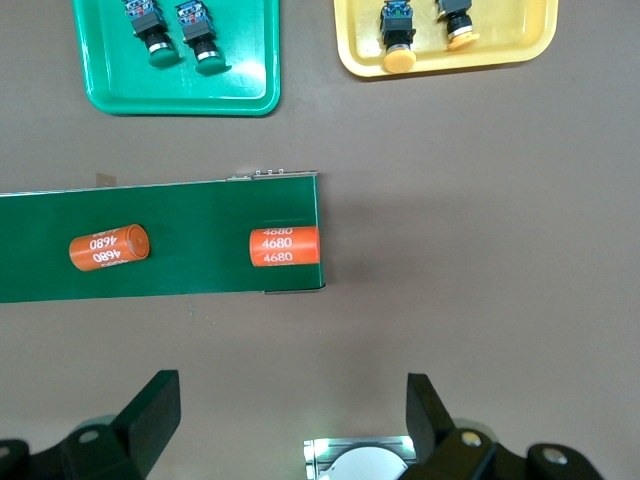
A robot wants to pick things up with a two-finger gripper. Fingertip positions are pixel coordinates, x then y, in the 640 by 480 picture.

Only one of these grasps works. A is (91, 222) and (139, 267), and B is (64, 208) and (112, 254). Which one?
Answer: A

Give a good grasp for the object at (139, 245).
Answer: [[103, 223], [120, 268]]

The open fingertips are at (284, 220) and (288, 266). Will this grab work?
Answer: Yes

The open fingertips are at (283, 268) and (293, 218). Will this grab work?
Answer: Yes

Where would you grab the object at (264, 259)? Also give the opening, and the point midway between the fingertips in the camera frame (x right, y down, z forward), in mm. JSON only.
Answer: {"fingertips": [[283, 219], [288, 267]], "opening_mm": 64, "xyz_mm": [-46, 3, 494]}

